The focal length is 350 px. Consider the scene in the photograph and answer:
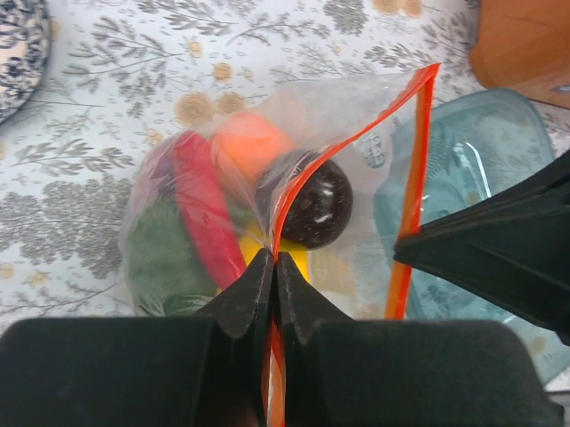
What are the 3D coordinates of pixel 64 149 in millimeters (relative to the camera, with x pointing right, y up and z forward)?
(-214, 67, 347)

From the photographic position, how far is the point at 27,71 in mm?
325

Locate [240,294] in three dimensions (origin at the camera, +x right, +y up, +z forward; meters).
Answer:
(-0.010, -0.021, 0.093)

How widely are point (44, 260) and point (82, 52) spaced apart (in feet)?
0.696

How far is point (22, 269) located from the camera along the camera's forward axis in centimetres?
33.8

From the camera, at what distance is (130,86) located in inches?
14.28

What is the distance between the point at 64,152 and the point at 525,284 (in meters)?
0.392

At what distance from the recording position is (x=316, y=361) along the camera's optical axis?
0.033 metres

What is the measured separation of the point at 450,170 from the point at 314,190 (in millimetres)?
346

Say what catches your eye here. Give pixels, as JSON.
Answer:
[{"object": "bag", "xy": [357, 107]}, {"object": "zipper", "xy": [334, 149]}]

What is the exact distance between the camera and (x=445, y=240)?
0.177 m

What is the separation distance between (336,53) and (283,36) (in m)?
0.068

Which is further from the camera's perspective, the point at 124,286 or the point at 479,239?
the point at 124,286

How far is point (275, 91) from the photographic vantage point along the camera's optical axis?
403mm

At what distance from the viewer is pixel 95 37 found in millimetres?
353

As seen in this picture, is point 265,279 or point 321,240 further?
point 321,240

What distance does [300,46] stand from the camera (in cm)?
41.3

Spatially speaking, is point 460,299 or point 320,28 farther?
point 460,299
